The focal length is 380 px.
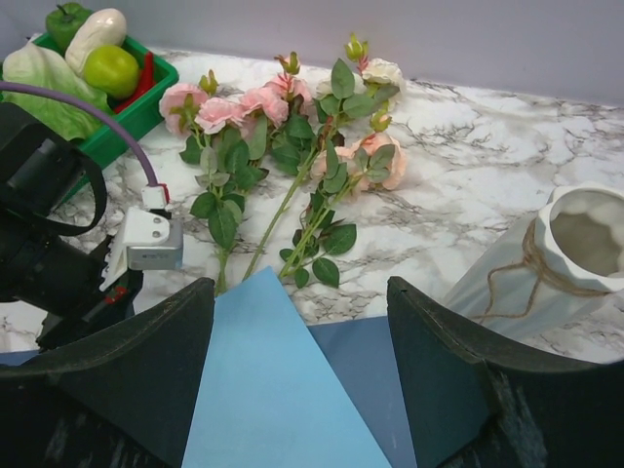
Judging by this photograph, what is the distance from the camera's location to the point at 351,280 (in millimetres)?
470

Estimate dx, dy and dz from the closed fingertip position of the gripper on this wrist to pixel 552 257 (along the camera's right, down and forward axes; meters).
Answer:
(0.147, -0.007, 0.076)

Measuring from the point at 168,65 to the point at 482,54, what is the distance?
17.70 inches

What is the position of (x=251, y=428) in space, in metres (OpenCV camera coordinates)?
(-0.068, 0.207, 0.409)

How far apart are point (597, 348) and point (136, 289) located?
48.2 cm

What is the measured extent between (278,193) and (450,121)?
275mm

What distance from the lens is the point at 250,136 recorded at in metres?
0.53

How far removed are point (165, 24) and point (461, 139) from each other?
0.50 m

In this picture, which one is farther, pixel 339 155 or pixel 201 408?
pixel 339 155

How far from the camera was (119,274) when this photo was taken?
30.8 centimetres

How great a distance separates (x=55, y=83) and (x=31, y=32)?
0.33 meters

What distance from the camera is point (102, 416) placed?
71mm

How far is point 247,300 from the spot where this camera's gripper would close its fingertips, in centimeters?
33.0

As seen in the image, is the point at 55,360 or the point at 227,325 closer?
the point at 55,360

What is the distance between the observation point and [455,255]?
1.554 feet

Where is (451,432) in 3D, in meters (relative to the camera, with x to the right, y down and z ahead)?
(0.029, 0.041, 0.079)

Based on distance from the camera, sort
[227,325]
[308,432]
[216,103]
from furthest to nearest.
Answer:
[216,103]
[227,325]
[308,432]

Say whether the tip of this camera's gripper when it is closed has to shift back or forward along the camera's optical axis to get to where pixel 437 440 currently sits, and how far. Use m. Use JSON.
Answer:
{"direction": "back", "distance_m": 0.060}

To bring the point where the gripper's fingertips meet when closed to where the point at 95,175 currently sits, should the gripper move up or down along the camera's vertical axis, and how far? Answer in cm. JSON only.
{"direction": "up", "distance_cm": 6.9}

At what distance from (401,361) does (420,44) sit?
53.6 cm

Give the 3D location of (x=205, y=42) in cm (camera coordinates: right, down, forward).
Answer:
(-18.2, -32.3, 63.3)

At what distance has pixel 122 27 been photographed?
0.56 m

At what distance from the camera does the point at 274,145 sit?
532 millimetres

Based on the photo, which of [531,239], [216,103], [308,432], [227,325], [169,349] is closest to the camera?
[169,349]

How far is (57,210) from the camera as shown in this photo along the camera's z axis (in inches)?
21.21

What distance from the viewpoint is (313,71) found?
2.029 feet

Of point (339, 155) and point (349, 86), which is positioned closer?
point (339, 155)
